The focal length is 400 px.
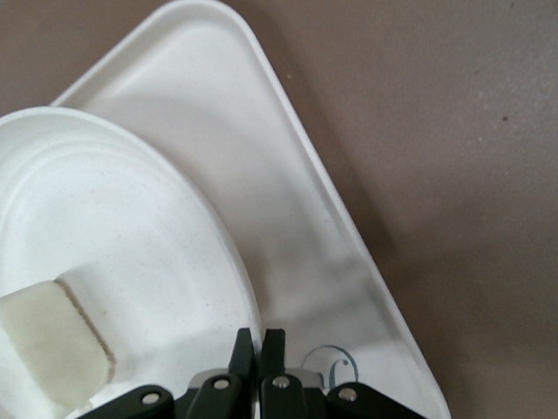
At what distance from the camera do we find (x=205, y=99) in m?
0.179

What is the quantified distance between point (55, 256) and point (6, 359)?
5.2cm

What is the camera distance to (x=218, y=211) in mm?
184

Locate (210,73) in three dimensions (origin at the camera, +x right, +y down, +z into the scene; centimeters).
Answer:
(-3.0, -6.0, 17.7)

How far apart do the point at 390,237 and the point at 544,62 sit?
0.262ft

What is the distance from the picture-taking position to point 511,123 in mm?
138

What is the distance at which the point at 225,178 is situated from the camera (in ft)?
0.593

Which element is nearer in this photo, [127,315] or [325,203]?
[325,203]

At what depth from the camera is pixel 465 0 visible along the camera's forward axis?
13.8 centimetres

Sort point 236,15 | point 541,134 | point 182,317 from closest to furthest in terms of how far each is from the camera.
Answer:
point 541,134 → point 236,15 → point 182,317

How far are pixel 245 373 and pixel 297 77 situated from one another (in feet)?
0.367

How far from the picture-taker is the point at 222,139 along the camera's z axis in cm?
17.9

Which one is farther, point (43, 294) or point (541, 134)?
point (43, 294)

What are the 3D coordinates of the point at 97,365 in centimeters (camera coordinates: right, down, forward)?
(-9.0, 7.7, 20.2)

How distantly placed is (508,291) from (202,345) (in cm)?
12.9

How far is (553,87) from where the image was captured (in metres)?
0.132

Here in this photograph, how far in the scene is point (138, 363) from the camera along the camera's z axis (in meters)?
0.203
